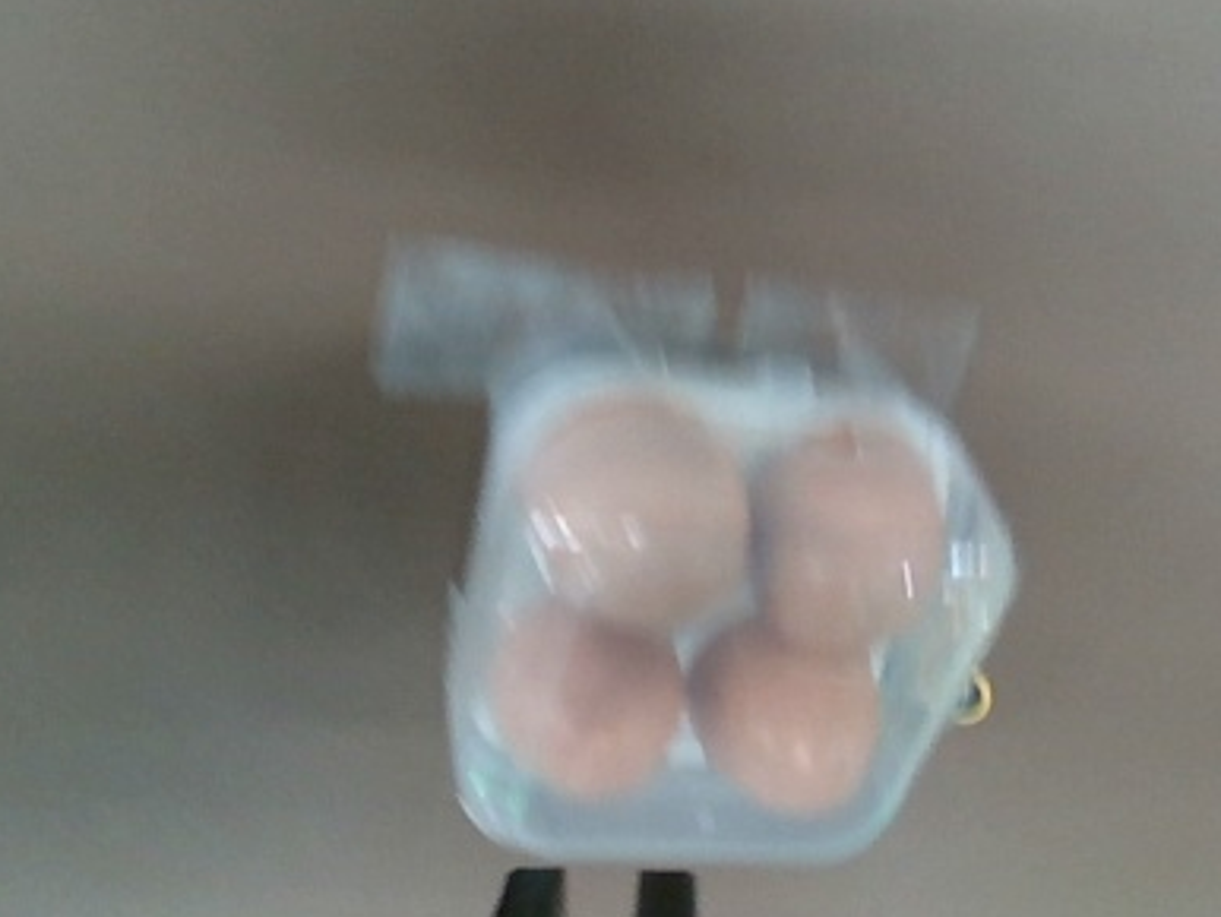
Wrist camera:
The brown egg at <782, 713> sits 10 inches from the camera.
